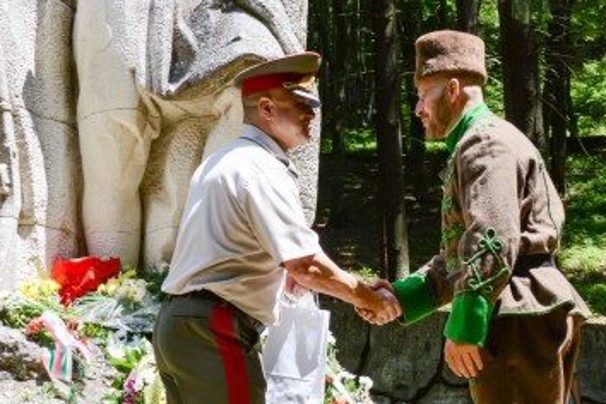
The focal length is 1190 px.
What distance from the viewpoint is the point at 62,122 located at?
6840 millimetres

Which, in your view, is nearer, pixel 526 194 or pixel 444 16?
pixel 526 194

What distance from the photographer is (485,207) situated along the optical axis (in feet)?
12.2

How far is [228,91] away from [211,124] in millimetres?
279

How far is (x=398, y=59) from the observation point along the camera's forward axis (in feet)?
50.2

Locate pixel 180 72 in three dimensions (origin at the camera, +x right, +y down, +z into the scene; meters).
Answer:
(-0.68, -0.72, 6.65)

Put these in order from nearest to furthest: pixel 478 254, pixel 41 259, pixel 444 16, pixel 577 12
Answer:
1. pixel 478 254
2. pixel 41 259
3. pixel 577 12
4. pixel 444 16

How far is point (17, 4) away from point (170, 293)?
3378 mm

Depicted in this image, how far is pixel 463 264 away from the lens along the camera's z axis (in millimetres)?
3661

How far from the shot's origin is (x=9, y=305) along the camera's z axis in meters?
6.14

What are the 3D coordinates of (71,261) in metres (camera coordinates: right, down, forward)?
(-1.29, 0.33, 6.66)

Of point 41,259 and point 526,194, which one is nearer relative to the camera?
point 526,194

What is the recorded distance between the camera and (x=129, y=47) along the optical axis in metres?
6.60

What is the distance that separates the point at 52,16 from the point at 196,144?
3.61 feet

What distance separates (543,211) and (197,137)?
320 cm

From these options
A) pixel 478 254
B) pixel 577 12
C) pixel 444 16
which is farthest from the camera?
pixel 444 16

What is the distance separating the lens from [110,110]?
6654mm

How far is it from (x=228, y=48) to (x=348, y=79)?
17383 millimetres

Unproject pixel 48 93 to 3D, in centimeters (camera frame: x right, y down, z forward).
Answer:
(-144, -62, 680)

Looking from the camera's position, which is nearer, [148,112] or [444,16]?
[148,112]

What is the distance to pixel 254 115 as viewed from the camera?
408 centimetres

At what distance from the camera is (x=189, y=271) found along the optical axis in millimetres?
3785

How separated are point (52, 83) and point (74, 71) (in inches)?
6.4
